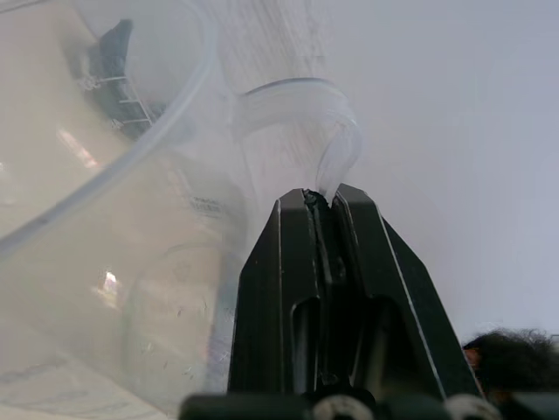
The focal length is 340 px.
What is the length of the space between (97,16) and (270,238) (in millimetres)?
122

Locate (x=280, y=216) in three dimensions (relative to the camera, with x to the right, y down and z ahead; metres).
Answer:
(0.000, 0.002, 0.069)

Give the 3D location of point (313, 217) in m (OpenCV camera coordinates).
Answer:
(0.007, 0.002, 0.069)

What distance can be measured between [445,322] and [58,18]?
0.514 ft

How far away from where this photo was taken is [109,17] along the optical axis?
0.430 ft

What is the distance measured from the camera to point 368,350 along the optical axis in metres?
0.058

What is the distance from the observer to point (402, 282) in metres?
0.058

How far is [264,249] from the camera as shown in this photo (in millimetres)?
66

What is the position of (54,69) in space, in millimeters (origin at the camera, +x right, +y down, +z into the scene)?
(-84, -52, 127)

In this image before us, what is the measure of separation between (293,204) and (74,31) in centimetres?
11.8

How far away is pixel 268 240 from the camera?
6.7 centimetres

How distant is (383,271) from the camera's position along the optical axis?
58 millimetres

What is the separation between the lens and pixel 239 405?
0.045 m

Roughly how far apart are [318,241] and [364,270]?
0.036 feet

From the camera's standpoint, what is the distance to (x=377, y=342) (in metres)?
0.057

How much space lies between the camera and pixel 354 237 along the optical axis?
0.205 ft

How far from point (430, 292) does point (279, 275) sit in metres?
0.026
